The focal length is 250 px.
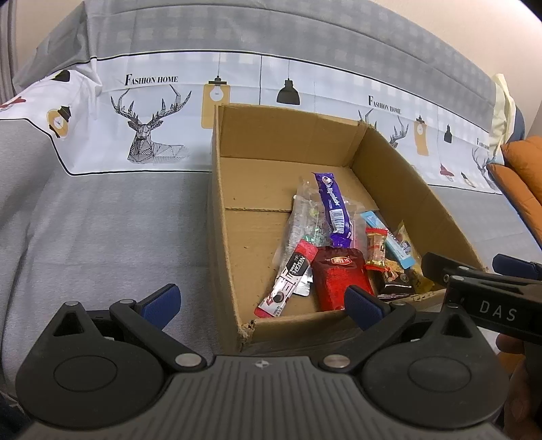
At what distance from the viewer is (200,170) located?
0.441 meters

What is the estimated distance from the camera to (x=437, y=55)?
21.27 inches

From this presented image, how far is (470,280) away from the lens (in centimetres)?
9.7

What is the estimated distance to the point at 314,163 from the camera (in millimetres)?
468

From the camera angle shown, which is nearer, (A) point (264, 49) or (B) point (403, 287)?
(B) point (403, 287)

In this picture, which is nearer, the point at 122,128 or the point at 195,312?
the point at 195,312

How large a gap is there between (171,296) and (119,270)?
0.196 metres

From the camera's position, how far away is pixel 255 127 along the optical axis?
0.394 meters

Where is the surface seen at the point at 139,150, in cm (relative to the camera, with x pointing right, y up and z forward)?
(-25.3, 15.4, 44.6)

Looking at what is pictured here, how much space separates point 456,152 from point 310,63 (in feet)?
2.116

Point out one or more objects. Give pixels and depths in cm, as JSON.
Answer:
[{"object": "coffee stick", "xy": [288, 284], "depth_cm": 25.8}]

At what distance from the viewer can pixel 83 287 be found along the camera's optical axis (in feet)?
0.802

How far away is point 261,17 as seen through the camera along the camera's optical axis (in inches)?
17.51

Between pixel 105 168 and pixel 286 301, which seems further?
pixel 105 168

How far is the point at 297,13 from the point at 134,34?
39.8cm

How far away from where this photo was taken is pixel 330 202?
0.313 m

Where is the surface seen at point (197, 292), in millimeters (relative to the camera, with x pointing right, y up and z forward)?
(-78, -78, 282)

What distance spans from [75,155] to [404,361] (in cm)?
55.5
